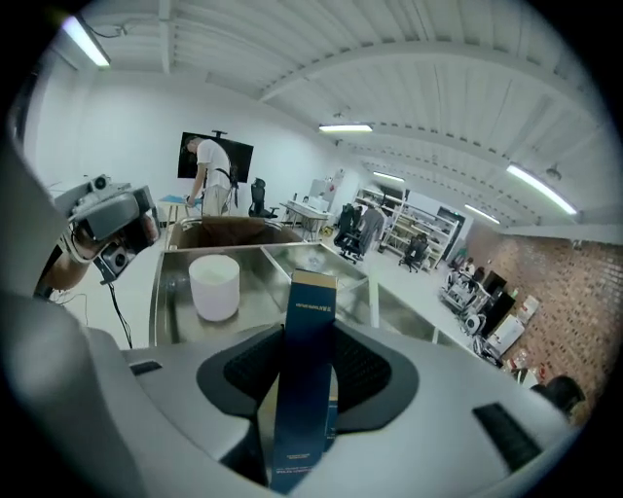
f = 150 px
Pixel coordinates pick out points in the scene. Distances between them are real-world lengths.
The distance separating pixel <302, 160> and pixel <317, 165> is roughly 0.53 m.
Pixel <297, 195> sits 3.73 m from the camera.
Measured in 3D, the distance from pixel <222, 137> to pixel <258, 212> is 1.56 m.
A straight line from pixel <218, 223> to pixel <297, 195> would be 3.46 m long.
The additional distance from the camera to pixel <317, 165>, beyond pixel <325, 112>, is 1.37 m.
Pixel <222, 137> lies at roughly 1.98 m from the camera.
The depth at pixel <258, 212> is 2.76 m.
